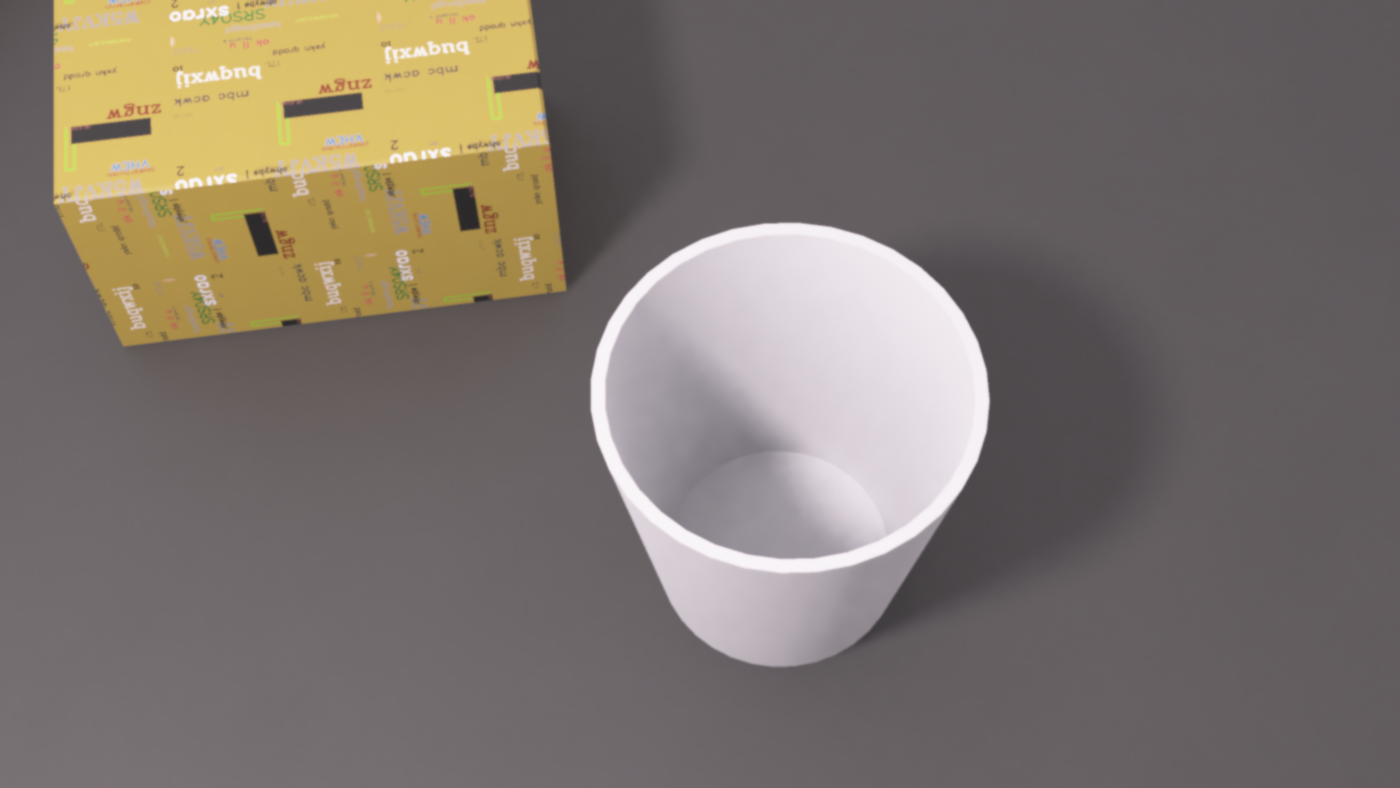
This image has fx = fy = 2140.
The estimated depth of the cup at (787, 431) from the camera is fifty-six centimetres.
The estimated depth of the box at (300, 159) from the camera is fifty-three centimetres.
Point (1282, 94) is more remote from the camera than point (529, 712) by nine centimetres.
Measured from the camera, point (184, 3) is fifty-five centimetres away.
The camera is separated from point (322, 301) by fifty-eight centimetres.
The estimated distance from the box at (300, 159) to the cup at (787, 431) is fourteen centimetres.
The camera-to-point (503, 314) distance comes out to fifty-nine centimetres.
